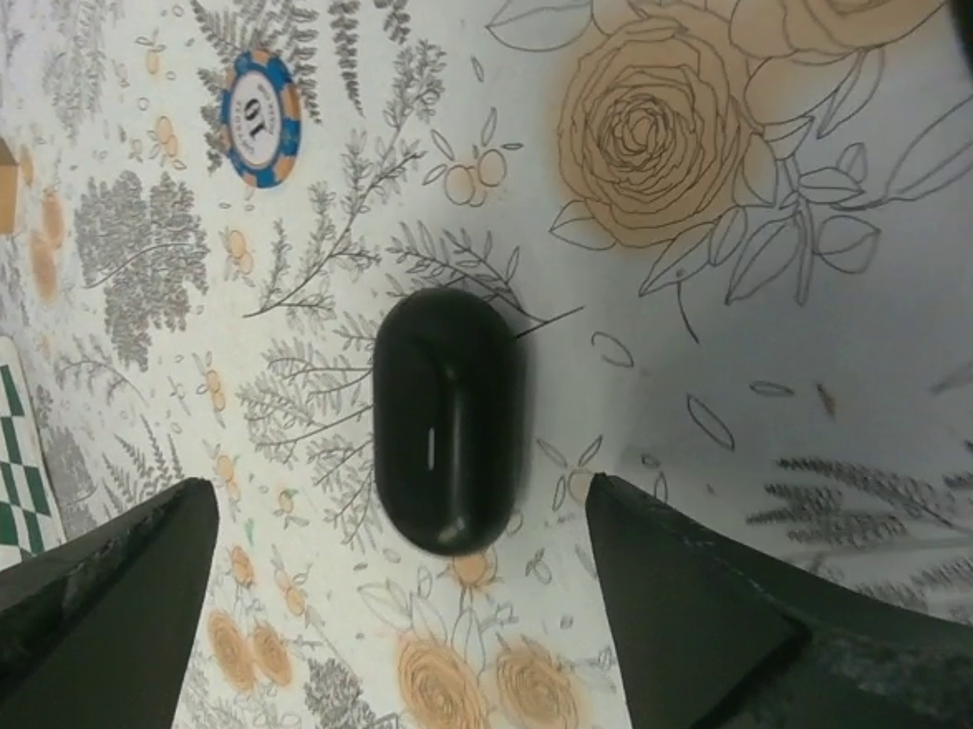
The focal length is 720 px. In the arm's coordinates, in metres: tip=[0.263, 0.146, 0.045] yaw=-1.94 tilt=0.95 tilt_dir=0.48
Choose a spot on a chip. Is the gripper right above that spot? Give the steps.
Chip: at (264, 95)
Where the gripper would land: (468, 466)
Gap right in the picture ~ -0.096 m
Gap up in the picture ~ 0.086 m
Picture right, in the arm's axes = (cos(yaw), sin(yaw)) = (cos(-1.94), sin(-1.94)) = (-0.361, -0.933)
Picture up, in the arm's axes = (-sin(yaw), cos(yaw)) = (0.933, -0.361)
Move = gap right * picture right + gap up * picture up = -0.096 * (-0.361, -0.933) + 0.086 * (0.933, -0.361) = (0.115, 0.059) m
New position = tip + move = (0.263, 0.146) + (0.115, 0.059) = (0.378, 0.205) m
Distance to move = sqrt(0.115**2 + 0.059**2) = 0.129 m
Lined up (within 0.02 m)? 0.129 >= 0.02, so no
